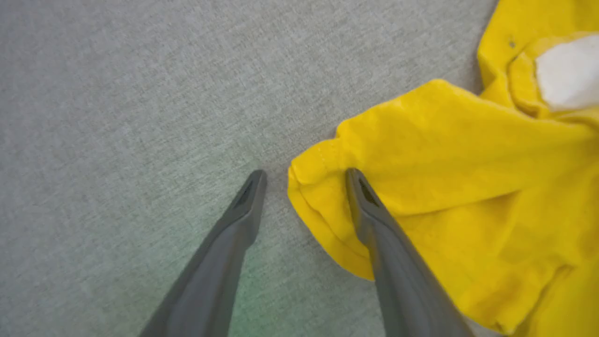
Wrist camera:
Guess how far point (52, 61) is from the lens. (Unit: mm) A rough figure will do.

~105 mm

Guess how far point (171, 119) is from the lens. (Unit: mm) A rough figure will do.

~97 mm

Guess how far point (122, 222) is from the lens. (Unit: mm) A rough figure will do.

~94 mm

Guess how far point (47, 134) is from the lens. (Unit: mm) A rough figure will do.

~101 mm

Guess how far point (159, 115) is from the lens. (Unit: mm) A rough figure will do.

~97 mm

